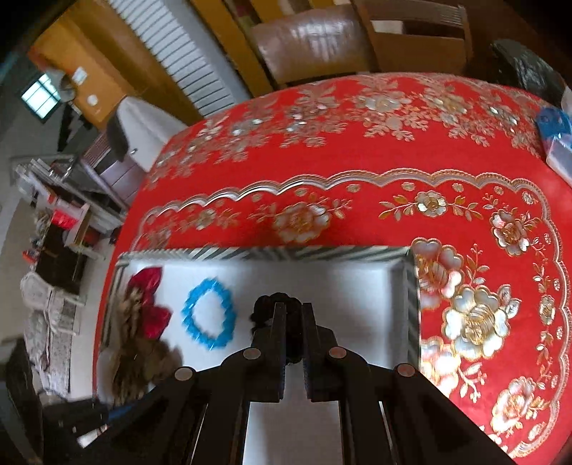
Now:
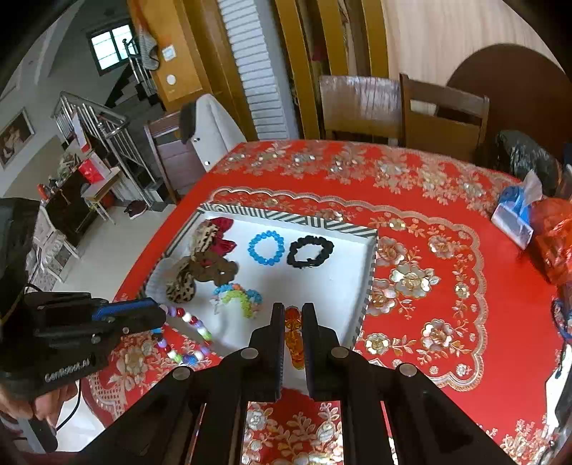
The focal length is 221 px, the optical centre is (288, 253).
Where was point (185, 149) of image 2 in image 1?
[126, 167]
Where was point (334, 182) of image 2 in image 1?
[298, 148]
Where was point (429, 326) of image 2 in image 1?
[505, 396]
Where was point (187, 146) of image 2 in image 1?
[126, 163]
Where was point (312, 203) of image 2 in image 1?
[268, 200]
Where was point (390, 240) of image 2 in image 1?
[429, 243]
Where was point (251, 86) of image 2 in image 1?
[177, 69]
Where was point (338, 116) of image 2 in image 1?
[288, 64]
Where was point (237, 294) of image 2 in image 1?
hidden
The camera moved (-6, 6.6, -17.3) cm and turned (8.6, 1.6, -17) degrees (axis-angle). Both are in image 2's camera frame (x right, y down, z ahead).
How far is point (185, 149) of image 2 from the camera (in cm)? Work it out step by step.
In image 1: (126, 167)
Lens distortion: too large to triangulate
Estimated depth ~ 85.5 cm
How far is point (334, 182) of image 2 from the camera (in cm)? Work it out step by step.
In image 1: (298, 148)
Lens distortion: too large to triangulate
Estimated depth ~ 42.6 cm
